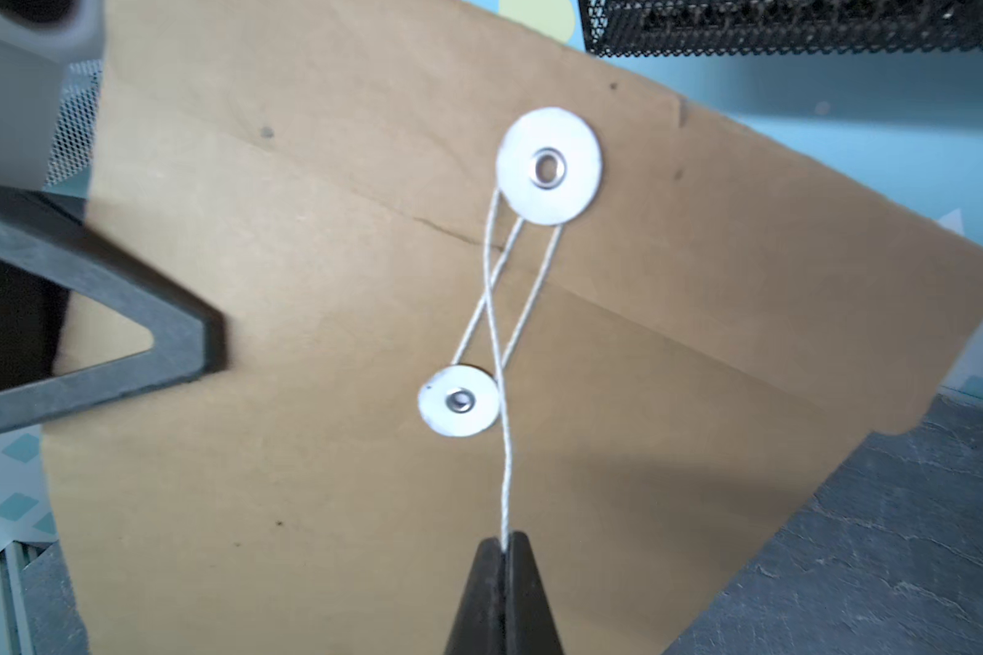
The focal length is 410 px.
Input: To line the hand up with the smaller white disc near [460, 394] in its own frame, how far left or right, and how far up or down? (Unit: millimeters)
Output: left by 13 mm, then up by 22 mm
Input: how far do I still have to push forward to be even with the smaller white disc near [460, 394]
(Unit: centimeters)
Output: about 3.5 cm
